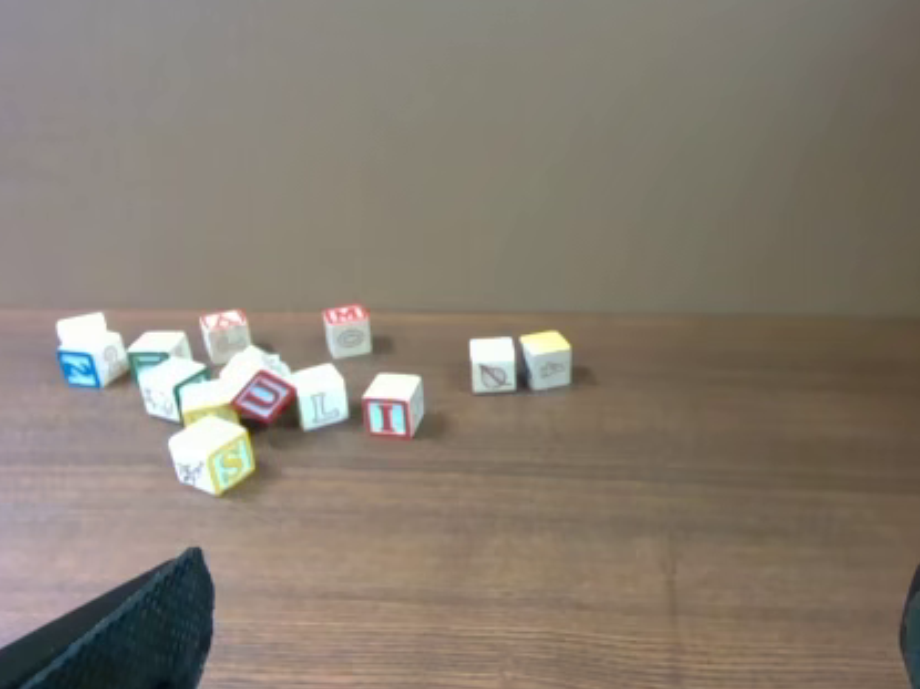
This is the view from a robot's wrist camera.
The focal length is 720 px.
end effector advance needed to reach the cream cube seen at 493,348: 383 mm
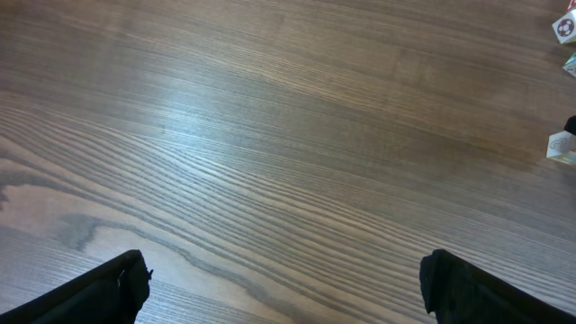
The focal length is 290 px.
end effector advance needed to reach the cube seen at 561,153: 244 mm
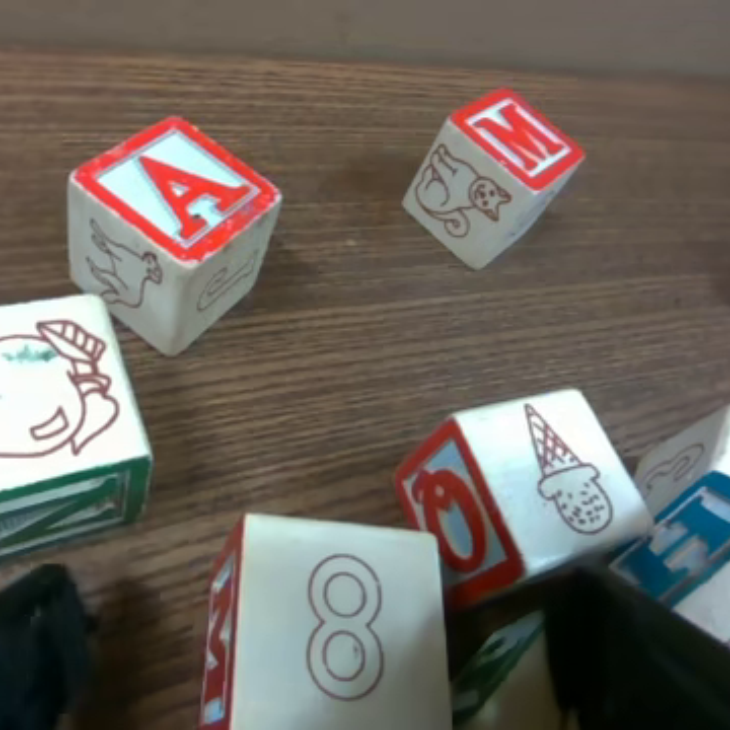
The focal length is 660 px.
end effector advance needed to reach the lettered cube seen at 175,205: 55 mm
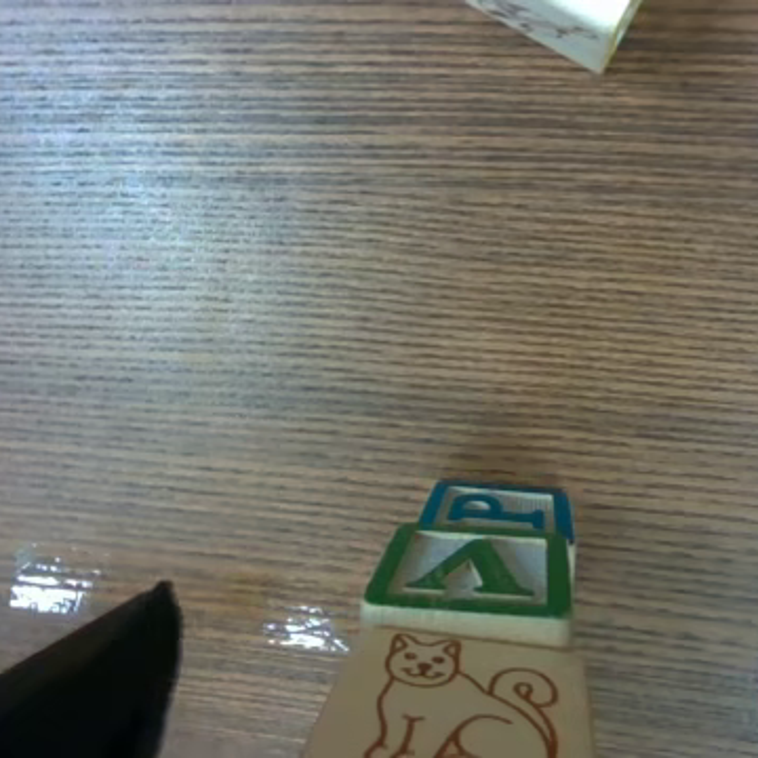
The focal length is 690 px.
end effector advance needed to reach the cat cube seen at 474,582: 9 mm
